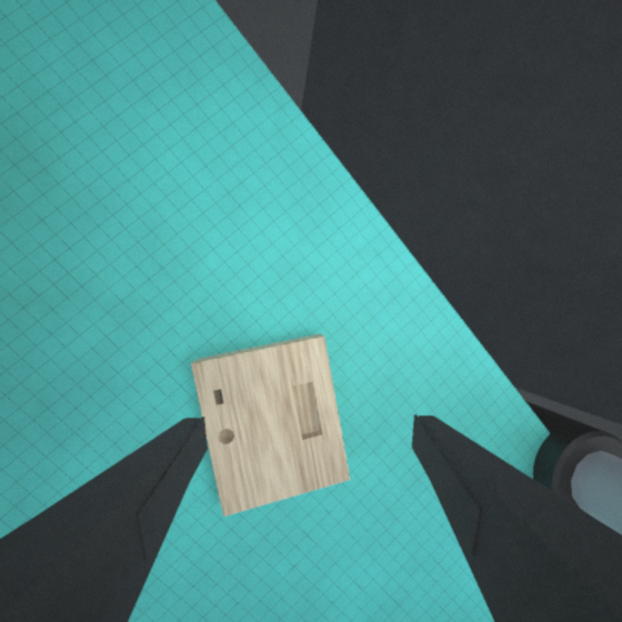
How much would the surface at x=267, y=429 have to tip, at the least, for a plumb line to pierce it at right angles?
0 degrees

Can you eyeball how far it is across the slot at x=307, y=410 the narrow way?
1.6 centimeters

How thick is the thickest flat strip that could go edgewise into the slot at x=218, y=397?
0.6 centimeters

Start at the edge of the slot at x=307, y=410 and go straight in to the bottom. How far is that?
0.7 centimeters

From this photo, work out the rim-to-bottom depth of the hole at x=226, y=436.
0.8 centimeters

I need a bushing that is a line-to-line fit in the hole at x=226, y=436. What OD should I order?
1.1 centimeters

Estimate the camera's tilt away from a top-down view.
9 degrees

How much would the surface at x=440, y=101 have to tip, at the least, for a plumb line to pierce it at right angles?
90 degrees

